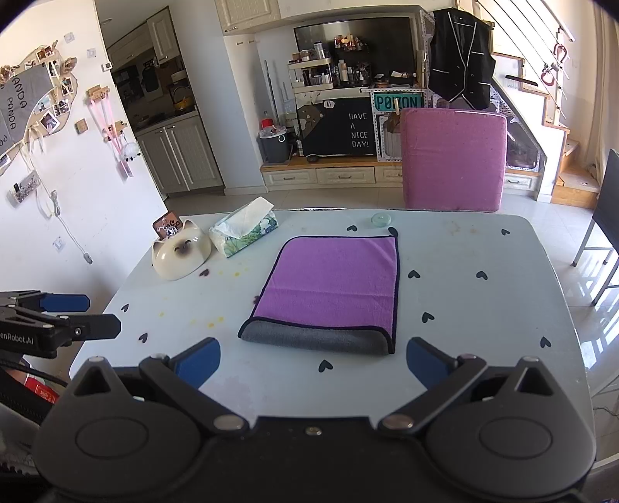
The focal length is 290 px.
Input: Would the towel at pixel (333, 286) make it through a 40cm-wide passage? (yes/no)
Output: yes
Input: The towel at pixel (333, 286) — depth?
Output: 61.2cm
